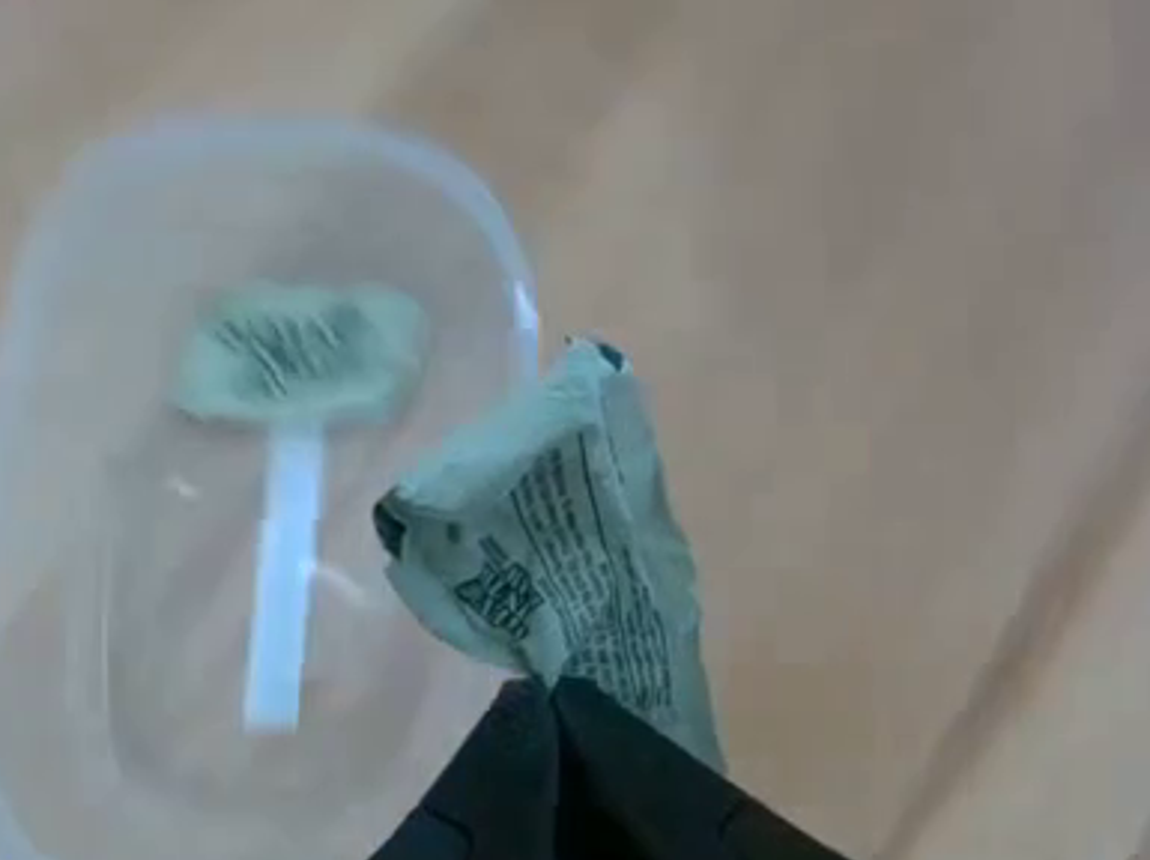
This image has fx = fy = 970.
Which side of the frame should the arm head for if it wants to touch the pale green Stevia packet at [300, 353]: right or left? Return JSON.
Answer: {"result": "left"}
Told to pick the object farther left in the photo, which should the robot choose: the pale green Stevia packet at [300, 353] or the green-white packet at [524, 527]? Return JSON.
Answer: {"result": "the pale green Stevia packet"}
